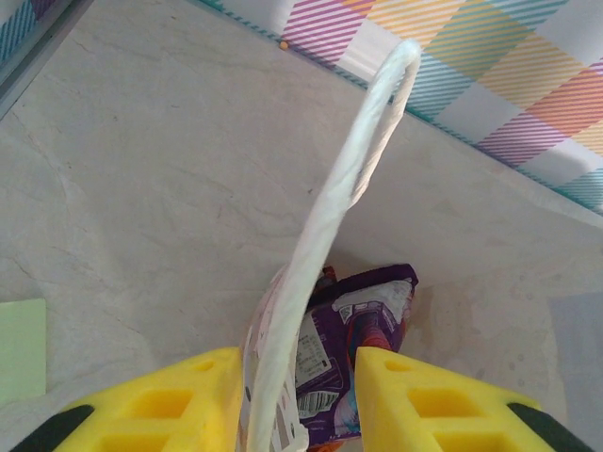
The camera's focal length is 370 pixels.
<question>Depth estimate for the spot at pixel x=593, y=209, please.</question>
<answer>roughly 65.7 cm</answer>
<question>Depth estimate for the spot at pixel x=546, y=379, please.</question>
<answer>roughly 21.1 cm</answer>
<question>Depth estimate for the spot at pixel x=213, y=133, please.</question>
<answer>roughly 42.6 cm</answer>
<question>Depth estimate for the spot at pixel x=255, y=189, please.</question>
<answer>roughly 42.2 cm</answer>
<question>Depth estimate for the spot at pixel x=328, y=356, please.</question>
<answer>roughly 25.4 cm</answer>
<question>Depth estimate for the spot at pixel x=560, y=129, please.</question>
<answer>roughly 53.2 cm</answer>
